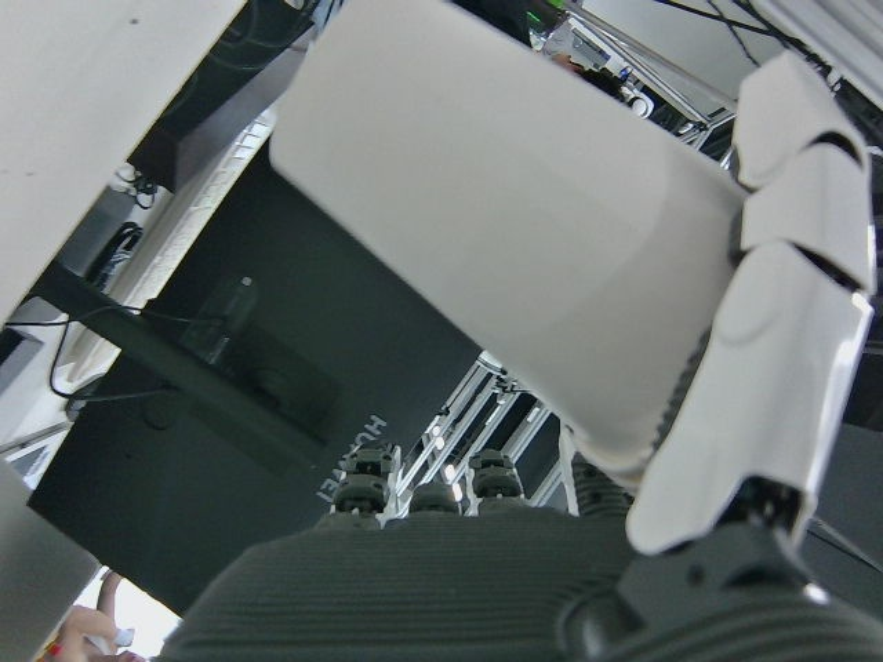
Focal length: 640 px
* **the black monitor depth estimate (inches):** 26.9
